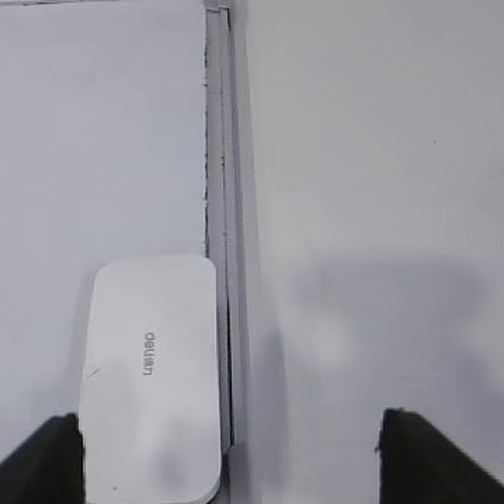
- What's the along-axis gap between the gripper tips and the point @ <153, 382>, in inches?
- 6.5 inches
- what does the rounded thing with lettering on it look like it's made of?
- probably smooth plastic
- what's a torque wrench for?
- it tightens a bolt or nut to a set amount of torque.
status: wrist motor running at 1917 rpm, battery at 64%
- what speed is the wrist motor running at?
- 1917 rpm
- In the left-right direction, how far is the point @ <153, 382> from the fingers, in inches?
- left 1.2 inches
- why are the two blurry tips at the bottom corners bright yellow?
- they aren't yellow, they're black.
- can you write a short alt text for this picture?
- a flat white object with rounded corners lies on a pale surface next to a long grey seam.
